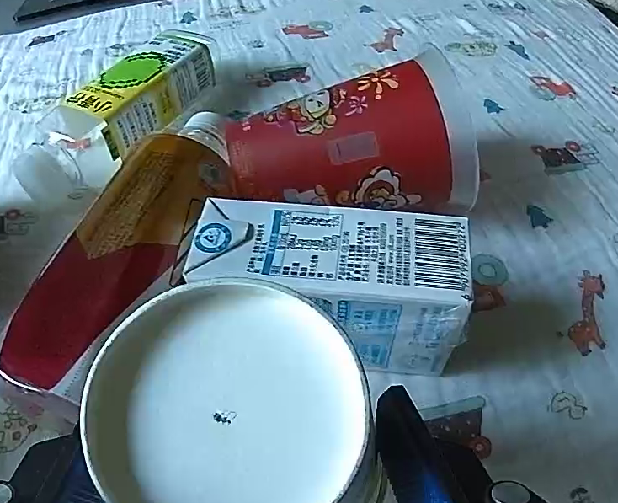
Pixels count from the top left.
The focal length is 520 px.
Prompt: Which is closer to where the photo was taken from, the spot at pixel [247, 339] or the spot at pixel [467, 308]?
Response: spot at pixel [247, 339]

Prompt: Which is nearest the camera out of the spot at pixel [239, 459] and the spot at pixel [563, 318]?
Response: spot at pixel [239, 459]

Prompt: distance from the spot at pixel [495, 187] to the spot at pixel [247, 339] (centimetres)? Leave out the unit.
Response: 24.7

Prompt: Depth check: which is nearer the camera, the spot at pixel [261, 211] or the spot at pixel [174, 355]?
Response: spot at pixel [174, 355]

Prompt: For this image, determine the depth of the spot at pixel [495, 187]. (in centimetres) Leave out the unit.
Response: 30.1

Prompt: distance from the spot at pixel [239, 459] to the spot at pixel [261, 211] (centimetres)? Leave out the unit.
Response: 13.2

